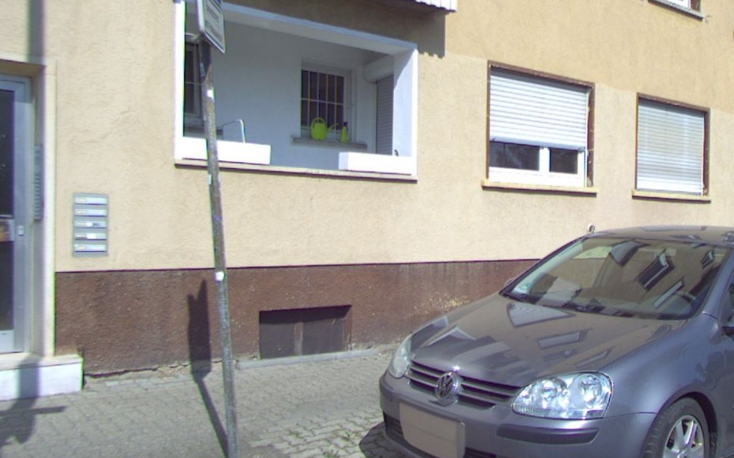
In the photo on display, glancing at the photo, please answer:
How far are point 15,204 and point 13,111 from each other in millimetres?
704

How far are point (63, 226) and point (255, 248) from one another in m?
1.61

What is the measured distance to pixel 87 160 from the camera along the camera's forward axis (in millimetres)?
6235

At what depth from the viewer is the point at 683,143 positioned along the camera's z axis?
10950mm

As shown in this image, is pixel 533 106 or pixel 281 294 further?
pixel 533 106

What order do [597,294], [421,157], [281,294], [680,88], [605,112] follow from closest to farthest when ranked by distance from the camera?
[597,294]
[281,294]
[421,157]
[605,112]
[680,88]

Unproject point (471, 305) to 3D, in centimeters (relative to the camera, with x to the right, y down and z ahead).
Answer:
(65, 46, 458)

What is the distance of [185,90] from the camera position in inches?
261

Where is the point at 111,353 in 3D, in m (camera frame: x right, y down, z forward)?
(-2.04, 0.97, 6.34)

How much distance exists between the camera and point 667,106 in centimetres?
1070

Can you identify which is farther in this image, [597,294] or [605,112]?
[605,112]

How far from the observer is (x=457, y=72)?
8322 mm

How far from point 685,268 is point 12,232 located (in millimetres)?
5550

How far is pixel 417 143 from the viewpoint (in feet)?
26.4

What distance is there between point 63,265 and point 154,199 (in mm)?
858

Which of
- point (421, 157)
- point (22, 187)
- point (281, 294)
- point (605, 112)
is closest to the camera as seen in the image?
point (22, 187)

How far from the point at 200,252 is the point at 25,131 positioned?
1.65 metres

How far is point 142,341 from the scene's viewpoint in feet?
21.3

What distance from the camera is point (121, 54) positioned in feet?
20.8

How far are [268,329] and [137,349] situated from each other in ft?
4.20

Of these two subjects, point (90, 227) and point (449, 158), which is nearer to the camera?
point (90, 227)

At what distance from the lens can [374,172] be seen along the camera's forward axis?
7693mm

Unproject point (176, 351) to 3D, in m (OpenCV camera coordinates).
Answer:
(-1.60, 1.01, 6.61)
